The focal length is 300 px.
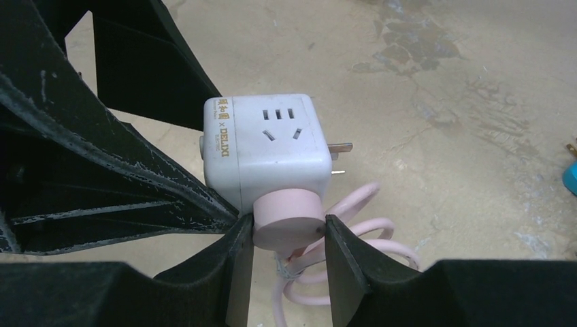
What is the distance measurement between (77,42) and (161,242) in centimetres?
27.1

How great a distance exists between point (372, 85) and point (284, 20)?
0.130m

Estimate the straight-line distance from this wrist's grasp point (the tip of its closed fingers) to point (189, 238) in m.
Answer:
0.177

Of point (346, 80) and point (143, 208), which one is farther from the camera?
point (346, 80)

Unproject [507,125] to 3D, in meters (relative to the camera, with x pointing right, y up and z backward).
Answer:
(0.213, 0.042, -0.291)

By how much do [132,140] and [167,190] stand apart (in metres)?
0.025

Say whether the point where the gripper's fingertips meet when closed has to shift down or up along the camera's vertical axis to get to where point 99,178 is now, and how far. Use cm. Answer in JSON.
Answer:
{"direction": "up", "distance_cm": 2.3}

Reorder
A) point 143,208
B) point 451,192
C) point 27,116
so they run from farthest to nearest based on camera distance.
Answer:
point 451,192 > point 143,208 > point 27,116

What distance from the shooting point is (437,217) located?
0.901 feet

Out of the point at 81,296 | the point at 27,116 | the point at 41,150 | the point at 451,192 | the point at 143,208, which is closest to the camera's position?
the point at 81,296

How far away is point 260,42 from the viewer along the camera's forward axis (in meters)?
0.336

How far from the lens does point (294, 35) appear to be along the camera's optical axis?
1.098ft

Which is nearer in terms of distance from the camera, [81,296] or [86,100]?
[81,296]

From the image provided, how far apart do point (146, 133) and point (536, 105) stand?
1.331ft

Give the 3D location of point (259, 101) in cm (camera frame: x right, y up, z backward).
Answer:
(-1.7, 3.3, -14.9)

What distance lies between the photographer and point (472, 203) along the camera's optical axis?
275 millimetres

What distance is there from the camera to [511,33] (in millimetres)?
316

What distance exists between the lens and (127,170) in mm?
91

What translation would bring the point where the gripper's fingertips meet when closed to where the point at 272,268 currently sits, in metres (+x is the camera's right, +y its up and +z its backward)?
(-0.018, -0.068, -0.126)

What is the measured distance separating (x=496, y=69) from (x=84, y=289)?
38.0cm

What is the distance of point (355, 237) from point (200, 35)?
1.067 ft

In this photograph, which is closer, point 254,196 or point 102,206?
point 102,206

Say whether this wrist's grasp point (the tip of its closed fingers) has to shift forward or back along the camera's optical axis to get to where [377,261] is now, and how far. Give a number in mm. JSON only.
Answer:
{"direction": "back", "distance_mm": 63}

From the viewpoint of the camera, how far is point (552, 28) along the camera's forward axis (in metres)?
0.314

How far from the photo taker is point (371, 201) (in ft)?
0.927

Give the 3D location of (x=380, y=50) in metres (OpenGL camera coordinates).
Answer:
(0.094, 0.129, -0.322)

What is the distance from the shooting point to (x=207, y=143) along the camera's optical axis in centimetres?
13.3
